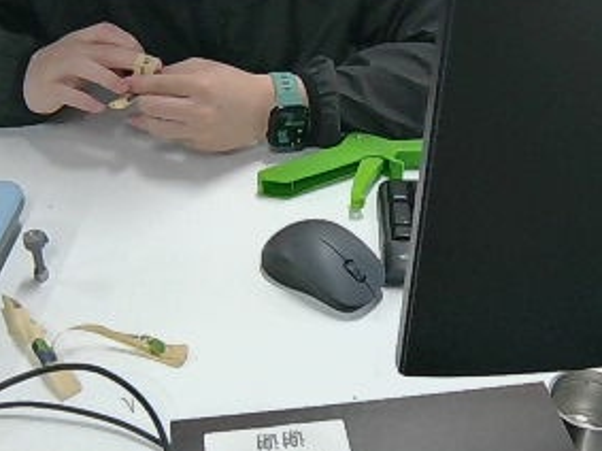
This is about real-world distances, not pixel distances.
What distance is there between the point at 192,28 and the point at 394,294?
0.42 metres

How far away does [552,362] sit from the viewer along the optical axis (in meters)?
0.50

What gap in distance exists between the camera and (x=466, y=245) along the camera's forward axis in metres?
0.45

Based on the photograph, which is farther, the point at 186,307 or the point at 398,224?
the point at 398,224

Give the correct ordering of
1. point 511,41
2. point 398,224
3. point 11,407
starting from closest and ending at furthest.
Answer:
point 511,41
point 11,407
point 398,224

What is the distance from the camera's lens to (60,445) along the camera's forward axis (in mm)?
644

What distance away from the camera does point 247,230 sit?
0.84 m

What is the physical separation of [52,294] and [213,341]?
0.443ft

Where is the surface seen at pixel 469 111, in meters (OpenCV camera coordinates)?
(0.069, -0.047, 0.400)

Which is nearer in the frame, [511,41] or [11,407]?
[511,41]

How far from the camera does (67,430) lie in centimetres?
65.4

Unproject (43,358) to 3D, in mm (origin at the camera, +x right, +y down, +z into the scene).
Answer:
(-176, 92, 697)

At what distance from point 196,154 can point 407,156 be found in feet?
0.65

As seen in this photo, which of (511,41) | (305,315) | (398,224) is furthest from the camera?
(398,224)

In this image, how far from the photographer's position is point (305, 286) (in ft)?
2.51

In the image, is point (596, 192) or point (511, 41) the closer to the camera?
point (511, 41)

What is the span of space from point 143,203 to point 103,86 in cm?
12.5

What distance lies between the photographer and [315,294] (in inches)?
29.96

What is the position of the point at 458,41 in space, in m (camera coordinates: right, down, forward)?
(0.061, -0.071, 0.380)

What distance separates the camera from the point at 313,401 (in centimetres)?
67.6

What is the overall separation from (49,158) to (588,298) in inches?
23.58

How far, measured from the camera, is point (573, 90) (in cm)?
39.8

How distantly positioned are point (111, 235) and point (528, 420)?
409mm
